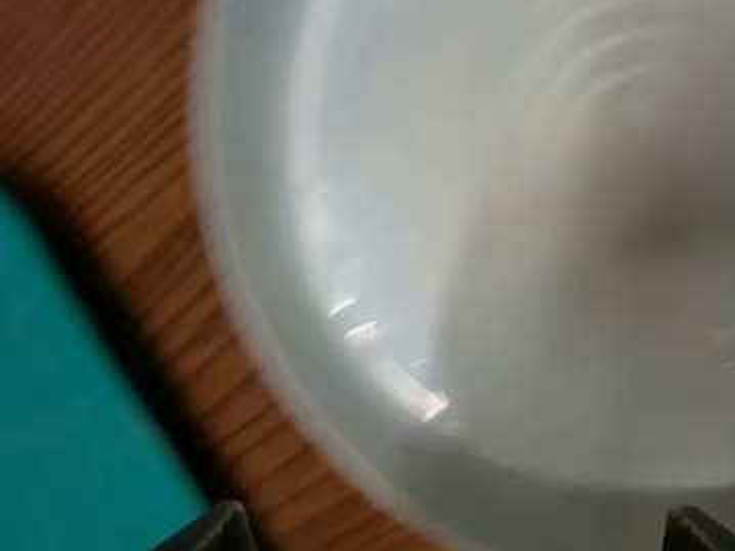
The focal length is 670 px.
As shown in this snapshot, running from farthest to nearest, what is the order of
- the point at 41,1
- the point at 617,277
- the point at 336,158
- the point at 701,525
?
the point at 41,1, the point at 336,158, the point at 617,277, the point at 701,525

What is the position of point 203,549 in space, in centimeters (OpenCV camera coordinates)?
(-1.9, 3.3, 8.0)

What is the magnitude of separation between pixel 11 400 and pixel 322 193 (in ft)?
0.44

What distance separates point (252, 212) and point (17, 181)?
0.274ft

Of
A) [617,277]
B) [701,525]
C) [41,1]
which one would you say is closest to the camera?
[701,525]

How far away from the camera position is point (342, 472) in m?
0.18

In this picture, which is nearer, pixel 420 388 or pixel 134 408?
pixel 420 388

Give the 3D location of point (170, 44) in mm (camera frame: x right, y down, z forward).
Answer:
(-51, -61, 184)

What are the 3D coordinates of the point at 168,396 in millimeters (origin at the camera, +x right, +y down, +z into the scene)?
(-58, 36, 206)

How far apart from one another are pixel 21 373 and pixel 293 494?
100mm

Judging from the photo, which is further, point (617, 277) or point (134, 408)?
point (134, 408)

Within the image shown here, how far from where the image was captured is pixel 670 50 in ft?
0.44

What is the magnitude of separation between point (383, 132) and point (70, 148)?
0.10 meters

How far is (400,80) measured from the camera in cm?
15.9

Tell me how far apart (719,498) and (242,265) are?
0.13 m

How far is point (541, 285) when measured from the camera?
15.2cm

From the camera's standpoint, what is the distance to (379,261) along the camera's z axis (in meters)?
0.17

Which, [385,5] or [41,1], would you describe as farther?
[41,1]

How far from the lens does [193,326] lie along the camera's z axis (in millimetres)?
197

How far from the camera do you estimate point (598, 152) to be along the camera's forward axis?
0.14m

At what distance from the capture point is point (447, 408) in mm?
168

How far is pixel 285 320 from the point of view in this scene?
0.18 metres

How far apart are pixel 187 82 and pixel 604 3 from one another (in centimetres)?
10.8
